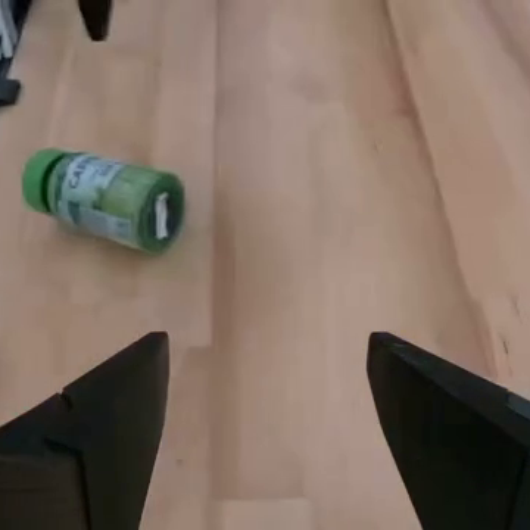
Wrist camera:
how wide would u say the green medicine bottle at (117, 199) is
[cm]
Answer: Approximately 4.4 cm.
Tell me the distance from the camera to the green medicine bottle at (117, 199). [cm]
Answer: It's about 26.9 cm away.
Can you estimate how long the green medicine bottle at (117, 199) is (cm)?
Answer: Somewhere around 10.4 cm.
